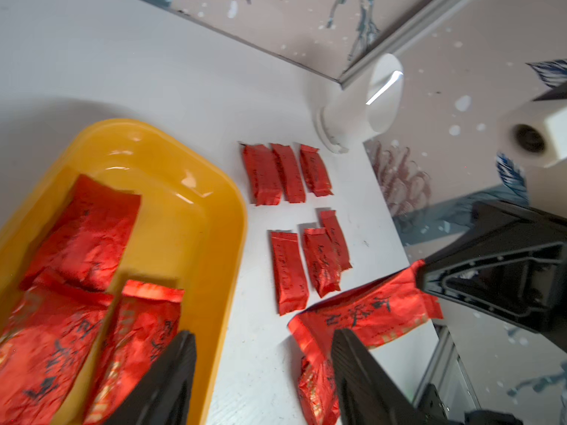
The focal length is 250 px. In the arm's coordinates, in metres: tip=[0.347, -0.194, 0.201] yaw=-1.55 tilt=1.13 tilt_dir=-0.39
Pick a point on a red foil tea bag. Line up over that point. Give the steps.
Red foil tea bag: pixel (291, 283)
Where the gripper would land: (138, 342)
Error right in the picture ~ 0.189 m
Error up in the picture ~ 0.069 m
Picture right, in the arm's axes = (cos(yaw), sin(yaw)) = (cos(-1.55), sin(-1.55)) = (0.021, -1.000)
Picture up, in the arm's axes = (-sin(yaw), cos(yaw)) = (1.000, 0.021)
Move = error right * picture right + error up * picture up = 0.189 * (0.021, -1.000) + 0.069 * (1.000, 0.021) = (0.073, -0.188) m
New position = tip + move = (0.347, -0.194) + (0.073, -0.188) = (0.420, -0.382) m
Distance to move = sqrt(0.073**2 + (-0.188)**2) = 0.202 m
Already lined up (within 0.02 m)? 0.202 >= 0.02, so no
